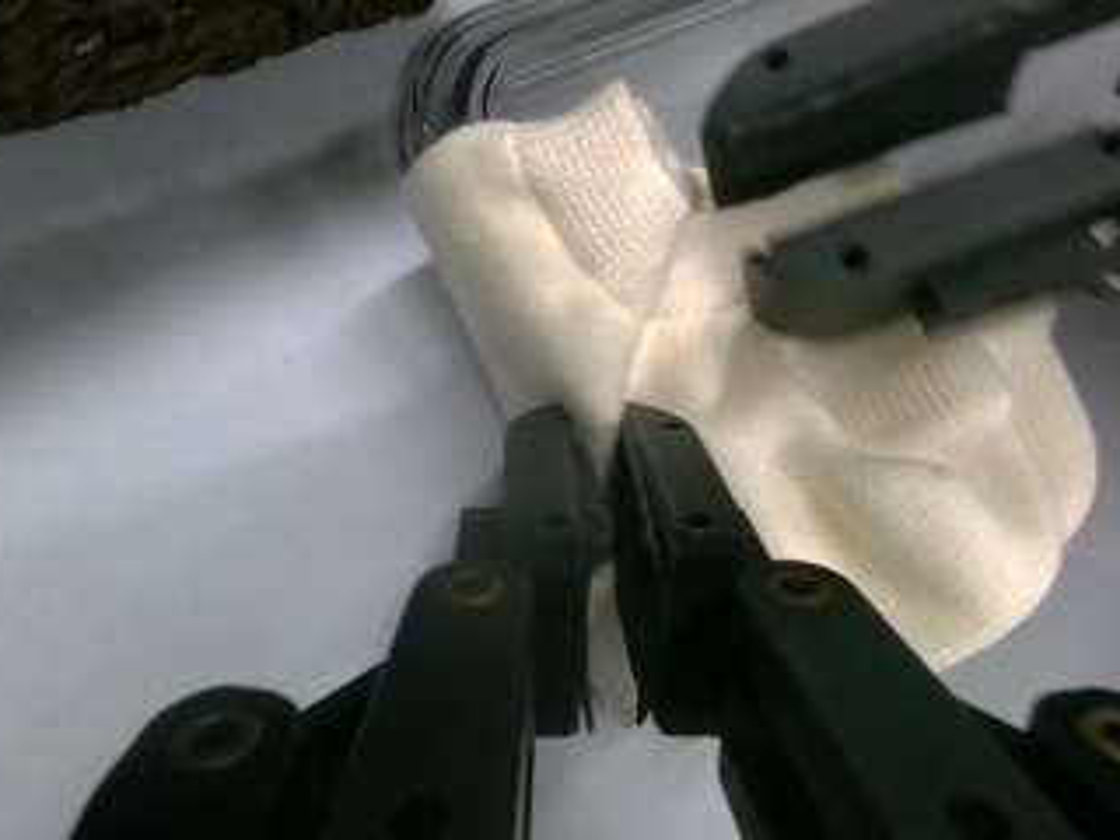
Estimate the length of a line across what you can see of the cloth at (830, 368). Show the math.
Physical span ≈ 8.0 cm
Edges: (445, 140), (1080, 517)
Apparent span = √((1080 − 445)² + (517 − 140)²) = 738 px
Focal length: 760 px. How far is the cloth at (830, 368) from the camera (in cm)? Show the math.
Depth = focal length × physical span / apparent span = 760 × 8.0 / 738 = 8.2 cm
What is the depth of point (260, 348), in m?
0.107
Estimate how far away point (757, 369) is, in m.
0.091
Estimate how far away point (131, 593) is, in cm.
9.3
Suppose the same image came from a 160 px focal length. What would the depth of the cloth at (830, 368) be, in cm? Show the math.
Depth = focal length × physical span / apparent span = 160 × 8.0 / 738 = 1.7 cm
